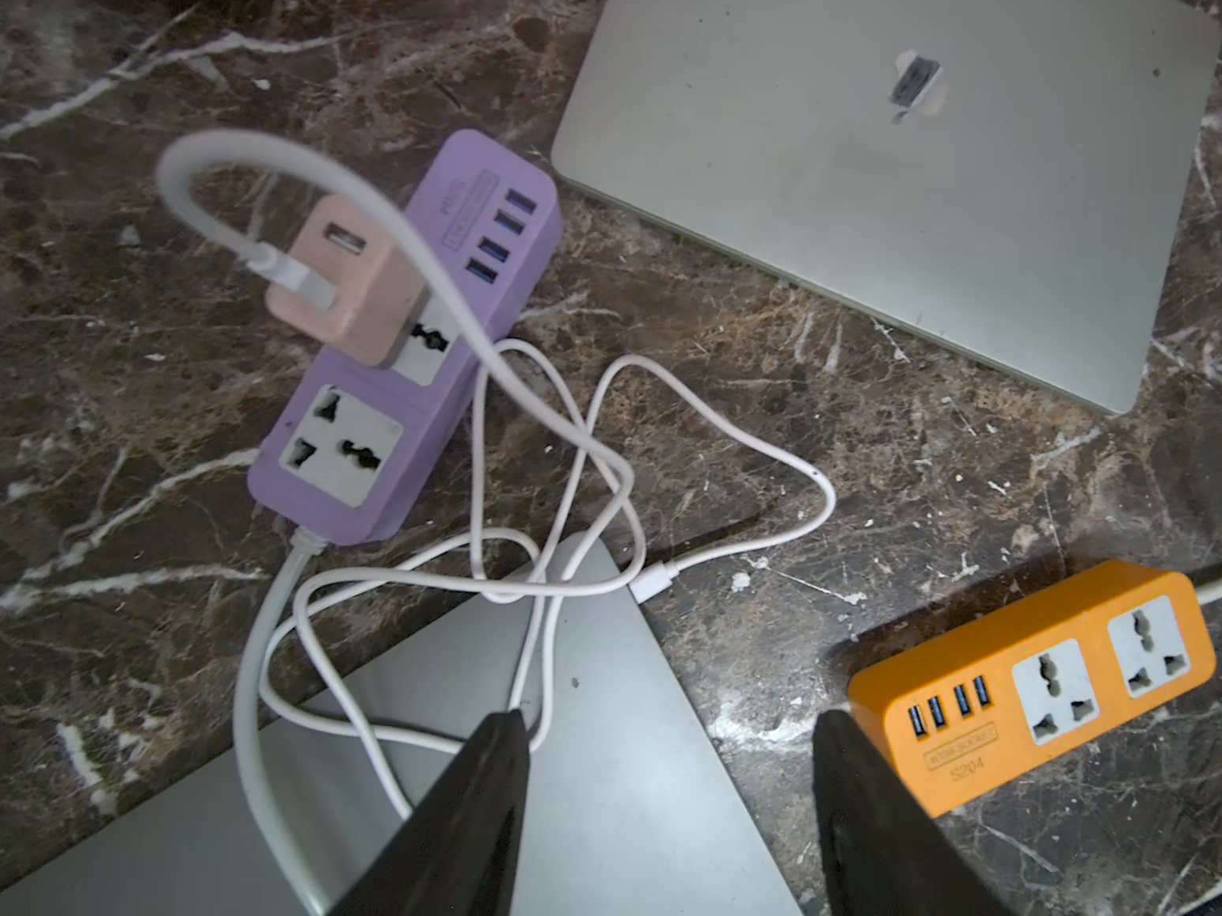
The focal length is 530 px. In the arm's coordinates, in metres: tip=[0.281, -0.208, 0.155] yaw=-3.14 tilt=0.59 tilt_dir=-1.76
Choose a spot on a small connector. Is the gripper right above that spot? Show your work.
Small connector: at (656, 578)
Going straight down, the gripper lands at: (625, 603)
Error right in the picture: about 0.014 m
Error up in the picture: about 0.009 m
Picture right, in the arm's axes = (cos(yaw), sin(yaw)) = (cos(-3.14), sin(-3.14)) = (-1.000, -0.002)
Picture up, in the arm's axes = (-sin(yaw), cos(yaw)) = (0.002, -1.000)
Move = error right * picture right + error up * picture up = 0.014 * (-1.000, -0.002) + 0.009 * (0.002, -1.000) = (-0.014, -0.009) m
New position = tip + move = (0.281, -0.208) + (-0.014, -0.009) = (0.267, -0.217) m
Length of the move = sqrt((-0.014)^2 + (-0.009)^2) = 0.017 m
Lined up (within 0.02 m)? 0.017 < 0.02, so yes
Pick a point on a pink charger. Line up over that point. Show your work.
Pink charger: at (347, 283)
Going straight down, the gripper lands at: (625, 603)
Error right in the picture: about -0.088 m
Error up in the picture: about 0.102 m
Picture right, in the arm's axes = (cos(yaw), sin(yaw)) = (cos(-3.14), sin(-3.14)) = (-1.000, -0.002)
Picture up, in the arm's axes = (-sin(yaw), cos(yaw)) = (0.002, -1.000)
Move = error right * picture right + error up * picture up = -0.088 * (-1.000, -0.002) + 0.102 * (0.002, -1.000) = (0.088, -0.102) m
New position = tip + move = (0.281, -0.208) + (0.088, -0.102) = (0.369, -0.310) m
Length of the move = sqrt(0.088^2 + (-0.102)^2) = 0.135 m
Lined up before moving (within 0.02 m)? 0.135 >= 0.02, so no
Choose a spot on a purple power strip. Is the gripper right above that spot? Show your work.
Purple power strip: at (458, 212)
Going straight down, the gripper lands at: (625, 603)
Error right in the picture: about -0.068 m
Error up in the picture: about 0.148 m
Picture right, in the arm's axes = (cos(yaw), sin(yaw)) = (cos(-3.14), sin(-3.14)) = (-1.000, -0.002)
Picture up, in the arm's axes = (-sin(yaw), cos(yaw)) = (0.002, -1.000)
Move = error right * picture right + error up * picture up = -0.068 * (-1.000, -0.002) + 0.148 * (0.002, -1.000) = (0.068, -0.148) m
New position = tip + move = (0.281, -0.208) + (0.068, -0.148) = (0.349, -0.356) m
Length of the move = sqrt(0.068^2 + (-0.148)^2) = 0.163 m
Lined up (within 0.02 m)? 0.163 >= 0.02, so no
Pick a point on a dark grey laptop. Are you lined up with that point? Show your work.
Dark grey laptop: at (610, 788)
Going straight down, the gripper lands at: (625, 603)
Error right in the picture: about -0.006 m
Error up in the picture: about -0.071 m
Picture right, in the arm's axes = (cos(yaw), sin(yaw)) = (cos(-3.14), sin(-3.14)) = (-1.000, -0.002)
Picture up, in the arm's axes = (-sin(yaw), cos(yaw)) = (0.002, -1.000)
Move = error right * picture right + error up * picture up = -0.006 * (-1.000, -0.002) + (-0.071) * (0.002, -1.000) = (0.006, 0.071) m
New position = tip + move = (0.281, -0.208) + (0.006, 0.071) = (0.287, -0.137) m
Length of the move = sqrt(0.006^2 + 0.071^2) = 0.071 m
Lined up (within 0.02 m)? 0.071 >= 0.02, so no
